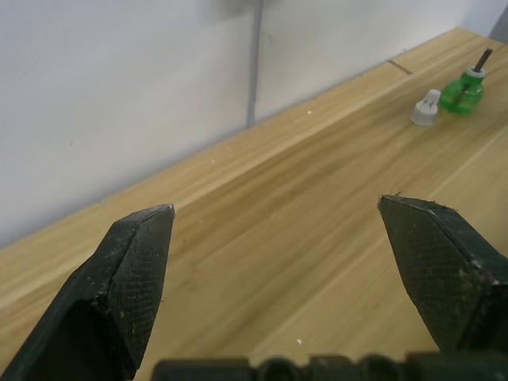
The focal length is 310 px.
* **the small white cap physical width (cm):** 2.7
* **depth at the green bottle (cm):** 39.7
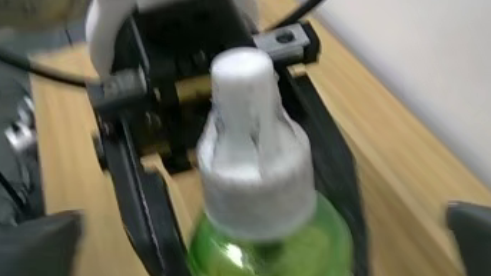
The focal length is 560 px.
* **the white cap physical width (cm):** 2.6
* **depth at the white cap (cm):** 12.1
